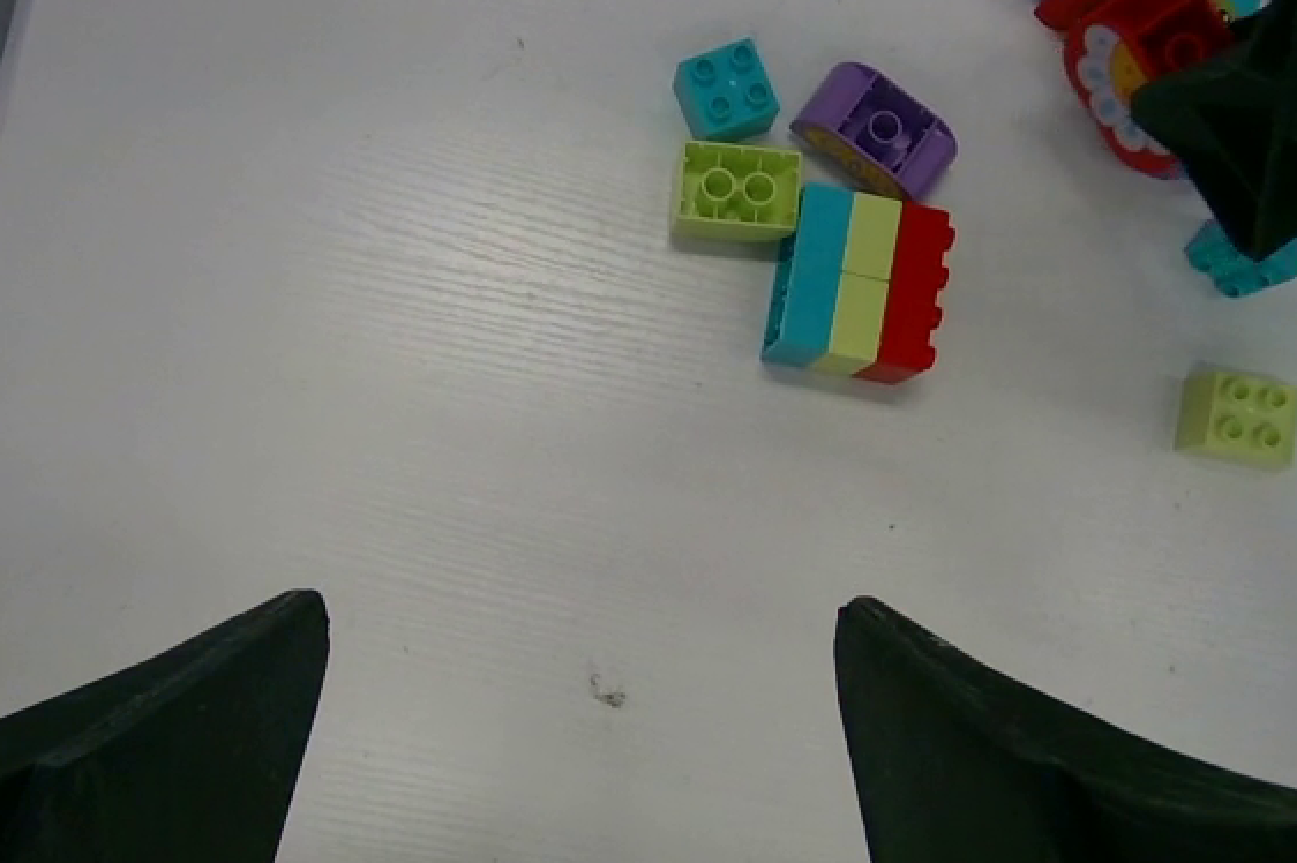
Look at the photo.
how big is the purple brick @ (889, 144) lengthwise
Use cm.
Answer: 5.8
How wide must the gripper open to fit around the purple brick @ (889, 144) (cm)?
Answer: 3.6
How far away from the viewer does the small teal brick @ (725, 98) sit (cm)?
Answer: 34.8
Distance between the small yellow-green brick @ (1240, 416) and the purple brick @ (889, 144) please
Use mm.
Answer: 179
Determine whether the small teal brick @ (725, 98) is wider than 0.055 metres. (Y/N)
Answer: N
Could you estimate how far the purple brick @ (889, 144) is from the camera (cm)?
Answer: 35.0
